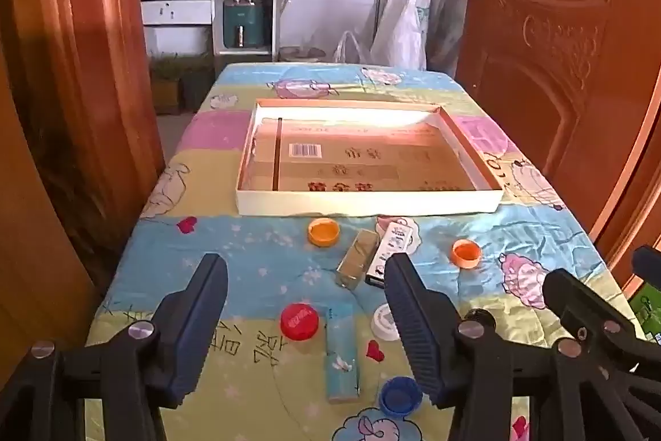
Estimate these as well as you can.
### The blue cap near <401, 396> vs the red cap near <299, 321>, which is nearer the lens?
(a) the red cap
(b) the blue cap
b

### Am I right that the red cap near <299, 321> is wider than 0.06 m?
(a) Yes
(b) No
b

### How far back from the lens is the white cap near <382, 323>?
(a) 0.124 m
(b) 0.356 m
(c) 0.177 m
(d) 0.251 m
d

